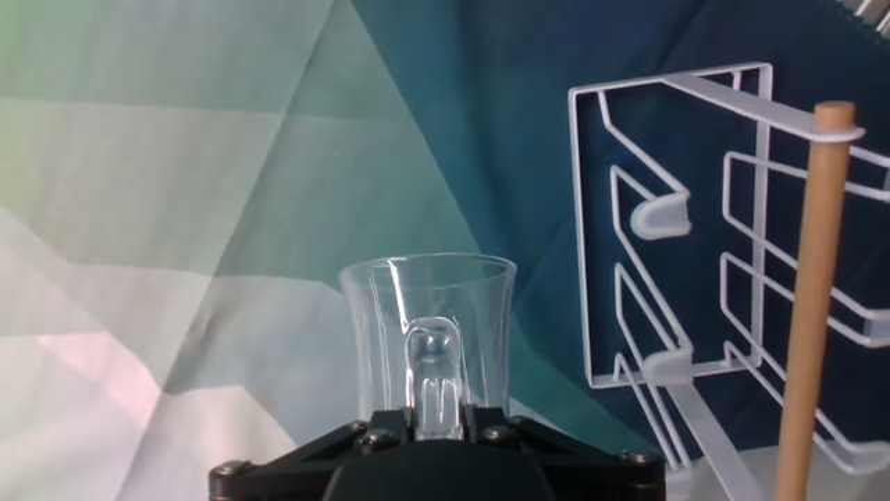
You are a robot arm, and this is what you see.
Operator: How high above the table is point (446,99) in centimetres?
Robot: 0.0 centimeters
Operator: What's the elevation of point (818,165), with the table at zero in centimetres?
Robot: 18.1 centimeters
